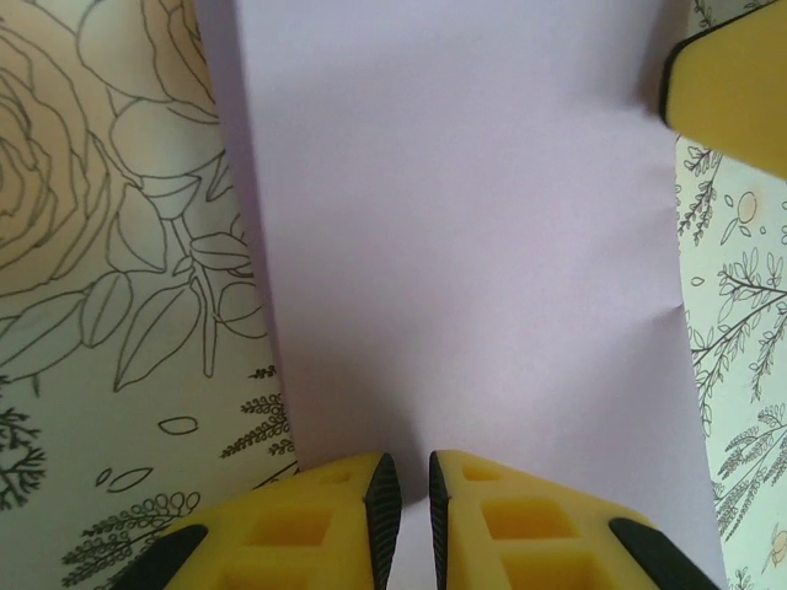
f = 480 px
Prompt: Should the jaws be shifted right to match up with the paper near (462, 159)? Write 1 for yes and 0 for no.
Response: 1

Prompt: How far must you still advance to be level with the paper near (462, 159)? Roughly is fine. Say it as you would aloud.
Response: twenty millimetres

